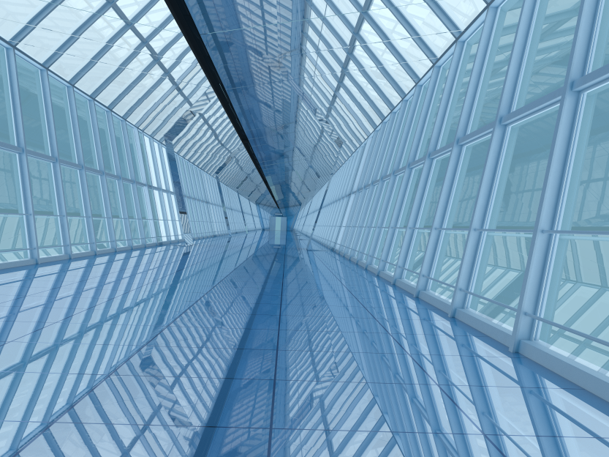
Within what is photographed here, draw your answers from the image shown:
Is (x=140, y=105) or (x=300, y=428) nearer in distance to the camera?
(x=300, y=428)

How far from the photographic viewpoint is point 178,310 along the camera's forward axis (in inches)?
287

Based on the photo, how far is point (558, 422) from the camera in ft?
11.9

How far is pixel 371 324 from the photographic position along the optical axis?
680 cm

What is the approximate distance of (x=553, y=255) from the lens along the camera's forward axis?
6105 centimetres

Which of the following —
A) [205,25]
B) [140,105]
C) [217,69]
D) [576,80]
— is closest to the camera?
[576,80]

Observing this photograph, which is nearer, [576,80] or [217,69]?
[576,80]

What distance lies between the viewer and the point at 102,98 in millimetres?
18561

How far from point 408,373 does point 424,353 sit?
779 mm

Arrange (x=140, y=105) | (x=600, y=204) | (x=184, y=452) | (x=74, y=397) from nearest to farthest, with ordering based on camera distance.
(x=184, y=452) < (x=74, y=397) < (x=140, y=105) < (x=600, y=204)

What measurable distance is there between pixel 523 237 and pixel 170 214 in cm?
1434

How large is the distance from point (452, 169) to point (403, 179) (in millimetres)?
3965

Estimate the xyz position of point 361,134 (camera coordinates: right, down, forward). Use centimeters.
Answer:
(222, -353, 2425)

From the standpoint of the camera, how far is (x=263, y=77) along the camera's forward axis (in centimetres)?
1225

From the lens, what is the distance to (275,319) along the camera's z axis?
6862 mm

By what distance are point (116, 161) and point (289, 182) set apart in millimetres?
25422

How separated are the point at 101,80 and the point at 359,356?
12.3 m

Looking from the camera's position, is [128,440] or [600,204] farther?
[600,204]

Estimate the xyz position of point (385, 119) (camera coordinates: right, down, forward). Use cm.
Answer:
(276, -355, 2099)

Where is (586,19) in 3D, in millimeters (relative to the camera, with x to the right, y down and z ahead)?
(2685, -1896, 5558)

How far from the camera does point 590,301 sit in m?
31.2

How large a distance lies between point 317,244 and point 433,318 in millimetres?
18704

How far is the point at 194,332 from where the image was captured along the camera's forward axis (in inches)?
233
